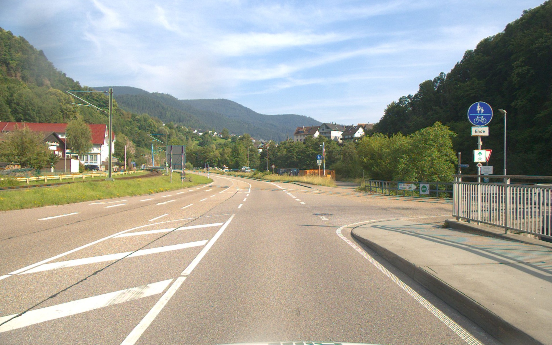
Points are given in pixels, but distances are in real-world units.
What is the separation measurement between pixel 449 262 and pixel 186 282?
12.7 ft

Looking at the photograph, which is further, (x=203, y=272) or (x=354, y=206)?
(x=354, y=206)

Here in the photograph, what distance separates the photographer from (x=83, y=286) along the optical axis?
6.29 metres

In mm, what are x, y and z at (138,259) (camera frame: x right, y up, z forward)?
(-2523, -1517, 8236)

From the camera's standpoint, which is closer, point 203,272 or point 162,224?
point 203,272

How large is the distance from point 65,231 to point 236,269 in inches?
275

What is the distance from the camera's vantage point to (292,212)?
720 inches

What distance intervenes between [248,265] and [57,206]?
16485mm

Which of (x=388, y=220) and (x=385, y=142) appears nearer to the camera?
(x=388, y=220)

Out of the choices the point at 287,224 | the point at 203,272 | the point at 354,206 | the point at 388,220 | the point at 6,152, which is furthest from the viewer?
the point at 6,152

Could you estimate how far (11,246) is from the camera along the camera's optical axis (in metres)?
9.66

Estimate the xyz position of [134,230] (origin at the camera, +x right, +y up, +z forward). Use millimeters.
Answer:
(-3968, -1559, 12582)

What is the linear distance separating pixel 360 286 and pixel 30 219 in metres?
12.8

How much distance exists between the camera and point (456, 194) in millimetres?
12702

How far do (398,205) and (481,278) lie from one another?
57.6 feet

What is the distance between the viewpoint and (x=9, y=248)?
9382mm

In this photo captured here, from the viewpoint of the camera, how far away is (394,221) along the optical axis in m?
14.8

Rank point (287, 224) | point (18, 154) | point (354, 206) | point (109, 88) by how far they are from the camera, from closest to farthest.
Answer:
point (287, 224)
point (354, 206)
point (109, 88)
point (18, 154)

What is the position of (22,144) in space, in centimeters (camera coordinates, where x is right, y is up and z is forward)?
(-3338, 310, 6010)

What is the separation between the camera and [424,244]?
28.9 ft

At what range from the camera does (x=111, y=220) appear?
50.6 feet

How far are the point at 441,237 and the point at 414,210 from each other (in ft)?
34.9

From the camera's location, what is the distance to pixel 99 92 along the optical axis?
38.1m
